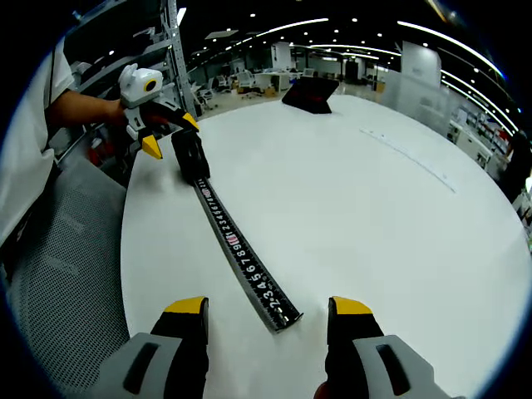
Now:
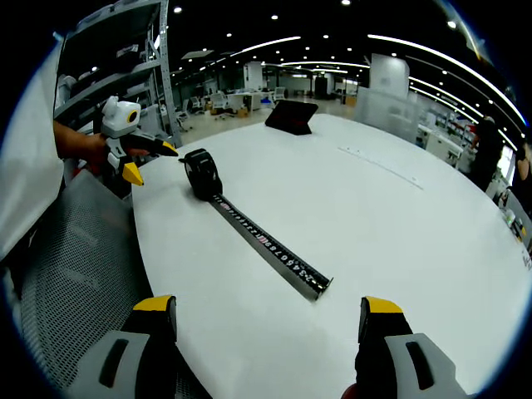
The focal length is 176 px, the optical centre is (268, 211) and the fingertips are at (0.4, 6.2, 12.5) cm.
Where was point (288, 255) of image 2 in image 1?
[257, 266]
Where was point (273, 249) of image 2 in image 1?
[240, 255]
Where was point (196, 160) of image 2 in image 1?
[182, 140]
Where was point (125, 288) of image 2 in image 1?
[106, 279]
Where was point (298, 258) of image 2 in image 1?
[267, 273]
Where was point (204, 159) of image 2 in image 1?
[189, 138]
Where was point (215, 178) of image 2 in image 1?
[201, 160]
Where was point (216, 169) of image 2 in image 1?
[202, 151]
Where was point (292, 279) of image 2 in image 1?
[255, 299]
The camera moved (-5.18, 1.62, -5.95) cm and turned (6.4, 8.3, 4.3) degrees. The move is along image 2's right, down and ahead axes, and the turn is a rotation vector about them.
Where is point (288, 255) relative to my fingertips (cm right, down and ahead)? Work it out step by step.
In image 1: (257, 266)
Lens distortion: small
Without the rotation = (257, 266) rotated by (-6.4, -8.3, -4.3) degrees = (235, 291)
Disparity in x = 235 - 288 = -53 px
Pixels from centre = 235 - 268 = -33 px
Depth = (focal length × move right - pixels from centre × move ahead) / disparity = (176 × (-5.18) - (-33) × (-5.95)) / (-53) = (-911.68 - 196.35) / (-53) = -1108.03 / (-53) = 20.9 cm
Right of the camera ≈ 2.5 cm
Down from the camera ≈ 5.4 cm
From the fingertips = (right, down, depth) - fingertips = (2.5, 5.4, 20.9) - (0.4, 6.2, 12.5) = (2.1, -0.8, 8.4) cm
Between the fingers? no
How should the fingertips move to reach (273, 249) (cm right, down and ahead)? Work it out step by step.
In image 1: (240, 255)
Lens distortion: small
Without the rotation = (240, 255) rotated by (-6.4, -8.3, -4.3) degrees = (216, 282)
Disparity in x = 216 - 273 = -57 px
Pixels from centre = 216 - 268 = -52 px
Depth = (focal length × move right - pixels from centre × move ahead) / disparity = (176 × (-5.18) - (-52) × (-5.95)) / (-57) = (-911.68 - 309.4) / (-57) = -1221.08 / (-57) = 21.4 cm
Right of the camera ≈ 0.6 cm
Down from the camera ≈ 4.8 cm
From the fingertips = (right, down, depth) - fingertips = (0.6, 4.8, 21.4) - (0.4, 6.2, 12.5) = (0.2, -1.4, 8.9) cm
Between the fingers? no
